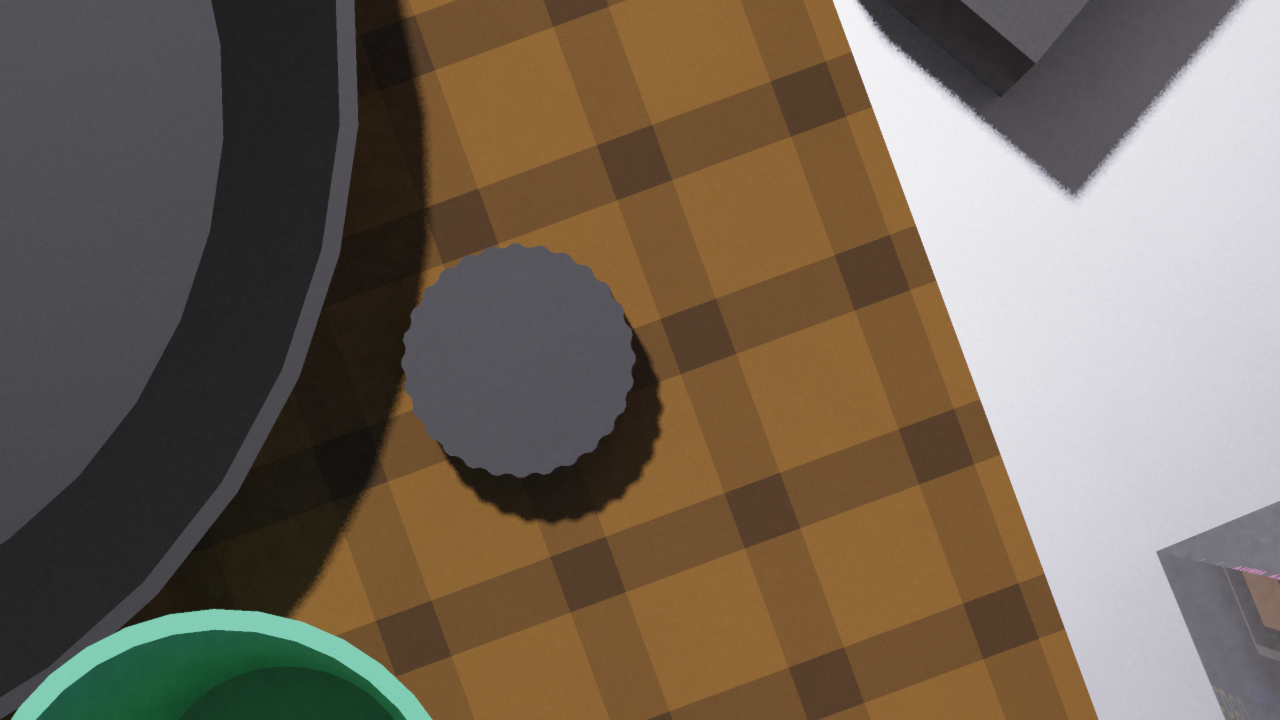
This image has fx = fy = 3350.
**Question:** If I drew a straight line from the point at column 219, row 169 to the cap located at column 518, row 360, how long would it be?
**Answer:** Around 6.5 cm

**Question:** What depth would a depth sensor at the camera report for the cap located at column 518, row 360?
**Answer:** Around 56.1 cm

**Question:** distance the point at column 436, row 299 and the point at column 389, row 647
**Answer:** Around 6.4 cm

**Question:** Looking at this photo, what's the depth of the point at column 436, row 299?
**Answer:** Around 56.1 cm

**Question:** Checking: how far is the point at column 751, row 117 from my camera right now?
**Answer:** Around 58.4 cm

